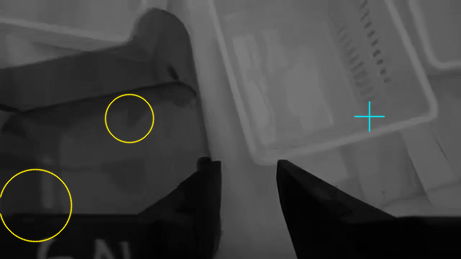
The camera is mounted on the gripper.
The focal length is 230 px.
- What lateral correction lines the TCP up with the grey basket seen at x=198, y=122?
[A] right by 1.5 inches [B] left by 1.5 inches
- [B] left by 1.5 inches
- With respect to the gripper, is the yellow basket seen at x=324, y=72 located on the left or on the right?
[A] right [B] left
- [A] right
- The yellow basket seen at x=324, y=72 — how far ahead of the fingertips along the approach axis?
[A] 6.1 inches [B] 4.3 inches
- [B] 4.3 inches
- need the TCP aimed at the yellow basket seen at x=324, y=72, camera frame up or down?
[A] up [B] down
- [A] up
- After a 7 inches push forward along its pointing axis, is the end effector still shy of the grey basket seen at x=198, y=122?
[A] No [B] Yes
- [A] No
